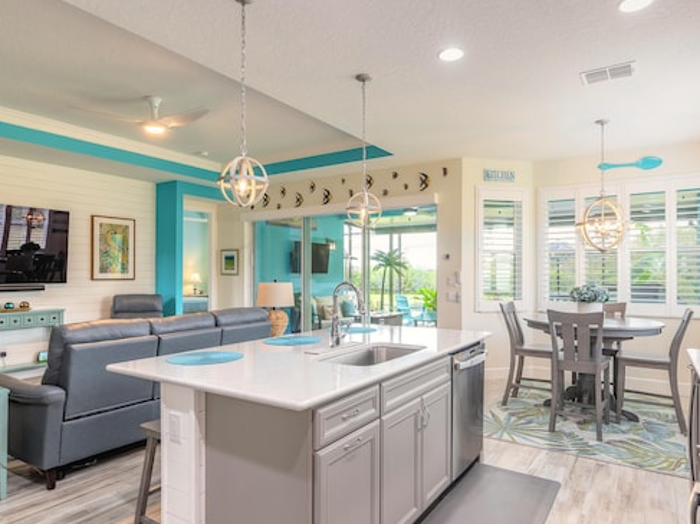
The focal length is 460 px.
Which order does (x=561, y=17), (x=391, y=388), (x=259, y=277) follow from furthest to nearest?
(x=259, y=277) → (x=561, y=17) → (x=391, y=388)

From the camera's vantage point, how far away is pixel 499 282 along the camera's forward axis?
5.90 metres

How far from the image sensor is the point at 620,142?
16.8 feet

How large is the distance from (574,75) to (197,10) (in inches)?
105

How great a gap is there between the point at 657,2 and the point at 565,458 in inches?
120

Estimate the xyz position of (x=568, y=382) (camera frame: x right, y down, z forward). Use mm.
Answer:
(2799, 1546, 5804)

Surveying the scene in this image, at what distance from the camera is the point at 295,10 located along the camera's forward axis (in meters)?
2.64

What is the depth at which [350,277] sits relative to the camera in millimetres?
7242

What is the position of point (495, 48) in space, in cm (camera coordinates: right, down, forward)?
(96, -141, 304)

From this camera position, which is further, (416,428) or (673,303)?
(673,303)

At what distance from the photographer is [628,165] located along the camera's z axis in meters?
5.37

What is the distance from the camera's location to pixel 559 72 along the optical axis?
3.38 m

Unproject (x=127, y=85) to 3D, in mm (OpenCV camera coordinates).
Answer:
(-2056, -1633, 4335)

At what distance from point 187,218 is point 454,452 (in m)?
6.50

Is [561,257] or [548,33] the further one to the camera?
[561,257]

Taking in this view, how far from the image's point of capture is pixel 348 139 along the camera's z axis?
19.4ft

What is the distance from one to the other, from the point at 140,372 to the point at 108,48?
2774 millimetres

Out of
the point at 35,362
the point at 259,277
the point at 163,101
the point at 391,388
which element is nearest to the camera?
the point at 391,388

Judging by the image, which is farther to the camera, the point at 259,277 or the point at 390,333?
the point at 259,277

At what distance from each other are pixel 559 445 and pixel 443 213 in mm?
3178

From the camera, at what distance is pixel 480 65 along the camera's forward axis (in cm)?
329

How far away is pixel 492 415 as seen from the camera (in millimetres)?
4410

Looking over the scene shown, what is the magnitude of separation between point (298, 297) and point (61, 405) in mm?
4824
